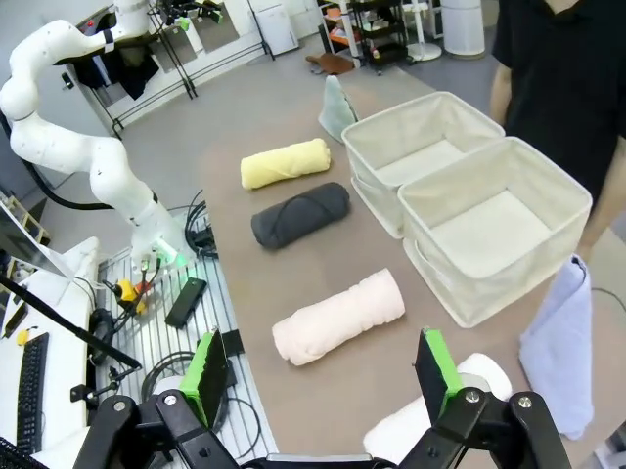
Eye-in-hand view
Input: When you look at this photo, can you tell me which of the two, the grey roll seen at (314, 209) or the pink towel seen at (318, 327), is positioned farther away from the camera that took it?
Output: The grey roll is the farther one.
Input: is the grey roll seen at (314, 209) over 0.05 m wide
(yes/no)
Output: yes
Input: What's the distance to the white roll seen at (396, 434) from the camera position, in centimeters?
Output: Looks like 40 cm.
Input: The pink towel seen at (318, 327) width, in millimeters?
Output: The pink towel seen at (318, 327): about 73 mm.
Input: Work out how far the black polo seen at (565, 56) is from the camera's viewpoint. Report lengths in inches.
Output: 18 in or so.
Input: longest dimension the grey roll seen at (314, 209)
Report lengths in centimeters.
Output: 21 cm or so.
